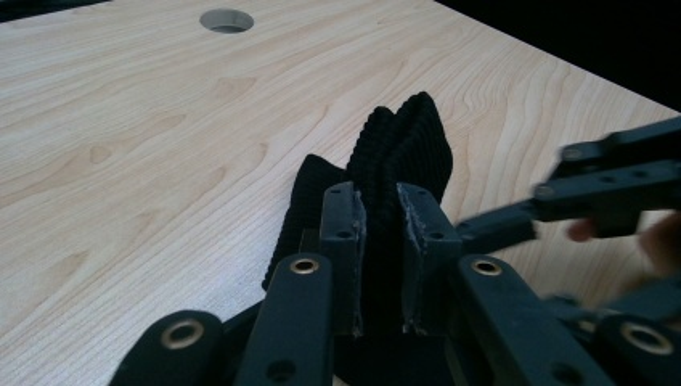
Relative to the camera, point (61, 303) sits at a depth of 153 millimetres.
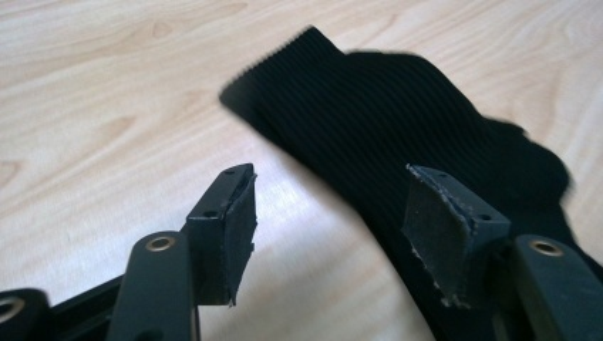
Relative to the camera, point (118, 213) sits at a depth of 129 millimetres.
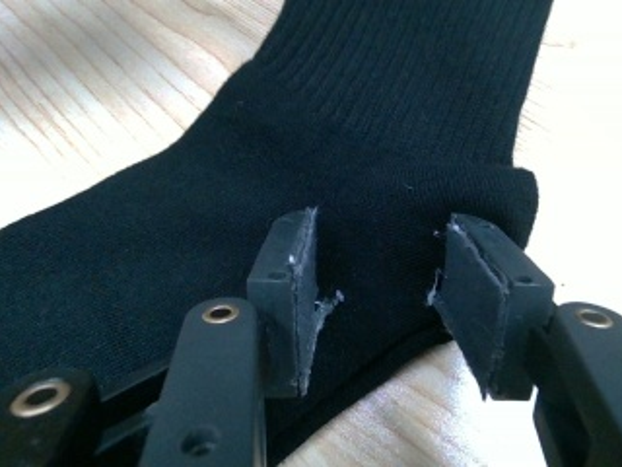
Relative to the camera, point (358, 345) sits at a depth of 89 millimetres.
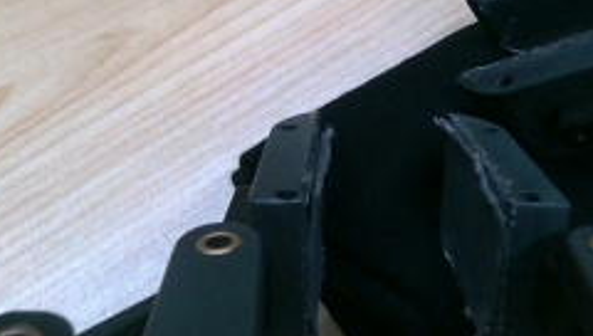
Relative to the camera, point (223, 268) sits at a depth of 67 millimetres.
